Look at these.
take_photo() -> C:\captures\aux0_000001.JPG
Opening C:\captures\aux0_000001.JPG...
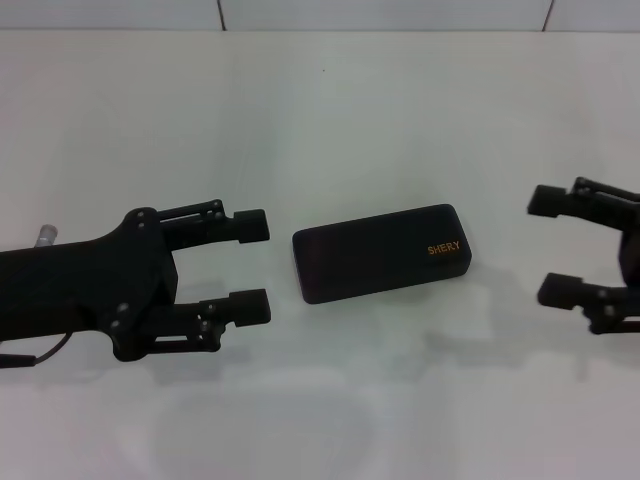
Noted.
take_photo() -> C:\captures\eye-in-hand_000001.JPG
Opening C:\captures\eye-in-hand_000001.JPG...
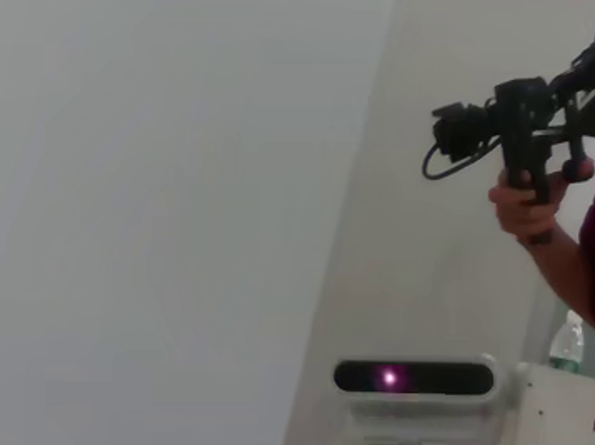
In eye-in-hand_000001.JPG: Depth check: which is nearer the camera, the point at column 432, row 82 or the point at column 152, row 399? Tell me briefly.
The point at column 152, row 399 is closest.
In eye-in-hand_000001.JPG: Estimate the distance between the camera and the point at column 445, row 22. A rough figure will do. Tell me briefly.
The point at column 445, row 22 sits about 2.0 m away.
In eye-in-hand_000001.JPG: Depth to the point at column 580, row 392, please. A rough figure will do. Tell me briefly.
It's 1.6 m away.
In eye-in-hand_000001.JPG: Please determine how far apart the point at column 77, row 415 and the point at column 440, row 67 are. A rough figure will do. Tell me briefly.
1.3 m or so.
